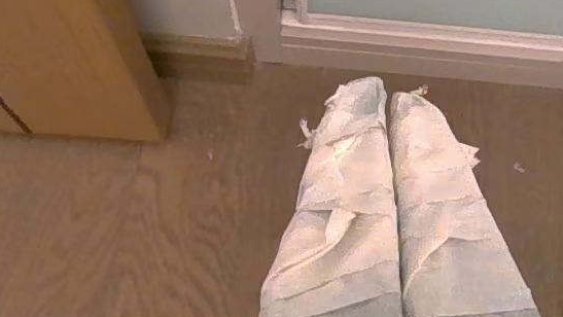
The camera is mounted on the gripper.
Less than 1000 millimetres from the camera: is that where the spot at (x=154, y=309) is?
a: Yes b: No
a: Yes

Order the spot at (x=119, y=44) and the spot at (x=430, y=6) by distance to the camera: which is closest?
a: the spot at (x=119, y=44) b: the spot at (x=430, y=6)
a: the spot at (x=119, y=44)

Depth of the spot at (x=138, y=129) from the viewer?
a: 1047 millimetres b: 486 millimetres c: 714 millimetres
c: 714 millimetres

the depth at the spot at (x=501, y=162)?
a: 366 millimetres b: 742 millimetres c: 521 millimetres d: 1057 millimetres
b: 742 millimetres

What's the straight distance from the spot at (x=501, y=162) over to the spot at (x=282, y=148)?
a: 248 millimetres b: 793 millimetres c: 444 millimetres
a: 248 millimetres

